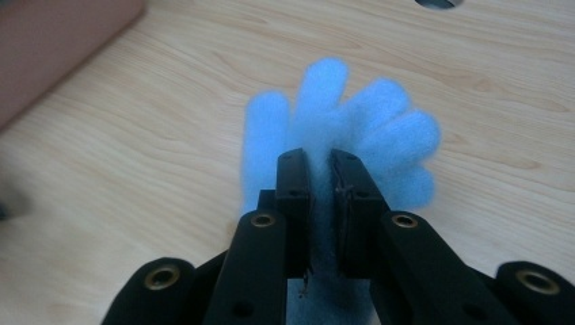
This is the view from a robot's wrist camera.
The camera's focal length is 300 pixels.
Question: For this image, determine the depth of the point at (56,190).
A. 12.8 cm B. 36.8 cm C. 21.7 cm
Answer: C

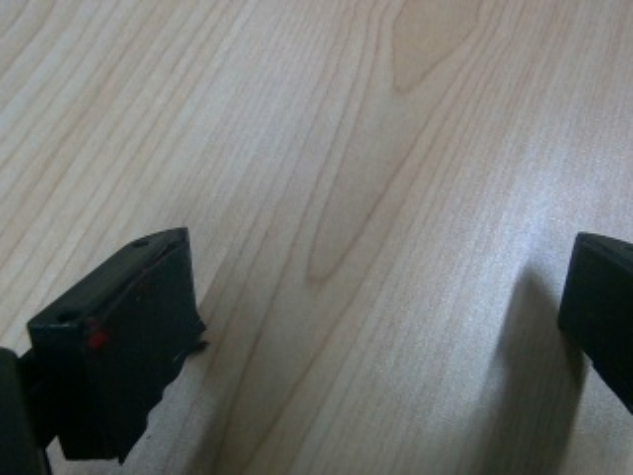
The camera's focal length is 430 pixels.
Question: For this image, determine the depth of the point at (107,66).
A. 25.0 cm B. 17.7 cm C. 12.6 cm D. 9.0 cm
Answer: C

